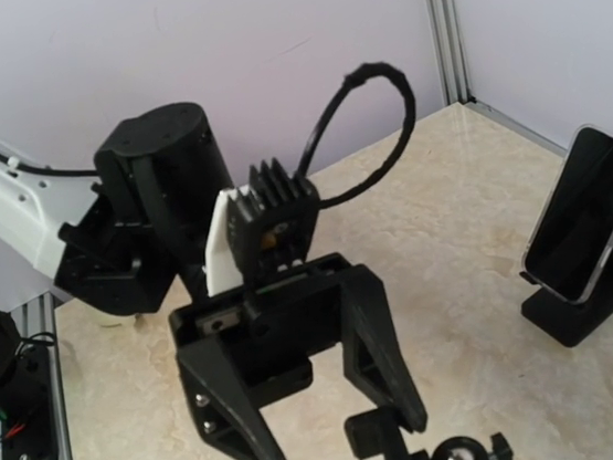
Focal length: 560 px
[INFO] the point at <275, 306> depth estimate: 266 mm
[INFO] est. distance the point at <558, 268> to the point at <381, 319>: 291 mm
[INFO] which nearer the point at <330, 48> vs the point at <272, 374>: the point at <272, 374>
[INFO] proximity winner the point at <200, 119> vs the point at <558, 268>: the point at <200, 119>
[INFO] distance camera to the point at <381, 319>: 267 mm
